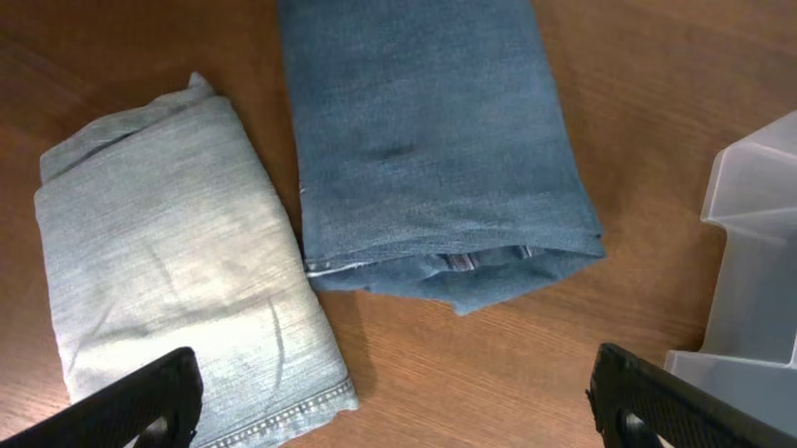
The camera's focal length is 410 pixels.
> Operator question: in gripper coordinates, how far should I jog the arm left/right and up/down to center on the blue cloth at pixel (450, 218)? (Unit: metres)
right 0.031; down 0.034
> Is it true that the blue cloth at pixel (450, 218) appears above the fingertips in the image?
yes
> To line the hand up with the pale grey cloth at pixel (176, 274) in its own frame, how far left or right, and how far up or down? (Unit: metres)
left 0.146; down 0.073
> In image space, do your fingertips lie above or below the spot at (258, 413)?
above
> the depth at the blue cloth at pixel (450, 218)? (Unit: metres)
0.250
